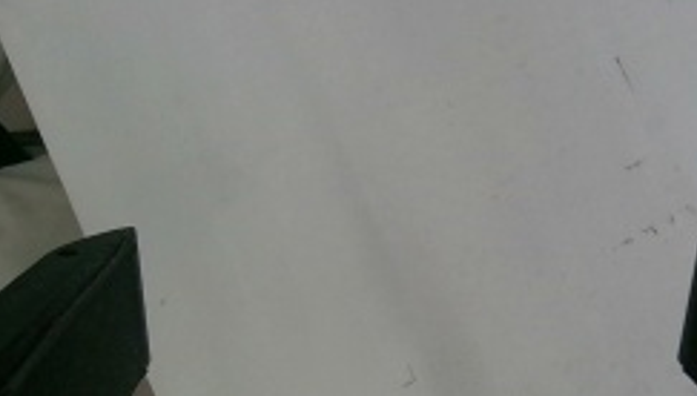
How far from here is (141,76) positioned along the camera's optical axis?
0.276 meters

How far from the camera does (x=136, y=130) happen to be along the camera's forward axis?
0.899 feet

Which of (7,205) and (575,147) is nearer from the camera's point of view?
(575,147)

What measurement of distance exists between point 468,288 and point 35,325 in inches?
8.25

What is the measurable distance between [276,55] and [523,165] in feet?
0.380

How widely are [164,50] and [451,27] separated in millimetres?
126

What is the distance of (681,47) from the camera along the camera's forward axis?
10.40 inches

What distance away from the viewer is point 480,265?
10.23 inches

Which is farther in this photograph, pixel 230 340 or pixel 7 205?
pixel 7 205

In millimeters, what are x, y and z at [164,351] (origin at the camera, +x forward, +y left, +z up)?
(264, 78, -65)

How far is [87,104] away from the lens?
27.7 cm

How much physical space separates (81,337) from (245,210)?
0.632 ft

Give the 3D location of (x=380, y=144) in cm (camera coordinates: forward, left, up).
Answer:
(26.7, -1.4, 2.2)

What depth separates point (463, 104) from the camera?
0.267m

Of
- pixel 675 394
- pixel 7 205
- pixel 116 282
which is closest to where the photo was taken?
pixel 116 282

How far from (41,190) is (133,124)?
0.622 feet

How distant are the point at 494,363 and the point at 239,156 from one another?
13.9cm

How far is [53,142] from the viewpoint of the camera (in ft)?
0.905

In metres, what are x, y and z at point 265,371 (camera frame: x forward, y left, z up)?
(0.260, 0.035, -0.073)

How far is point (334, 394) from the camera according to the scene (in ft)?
0.846

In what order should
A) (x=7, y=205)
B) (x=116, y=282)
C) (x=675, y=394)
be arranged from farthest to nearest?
(x=7, y=205) > (x=675, y=394) > (x=116, y=282)

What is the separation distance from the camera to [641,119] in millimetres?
262

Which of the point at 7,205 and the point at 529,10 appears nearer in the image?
the point at 529,10
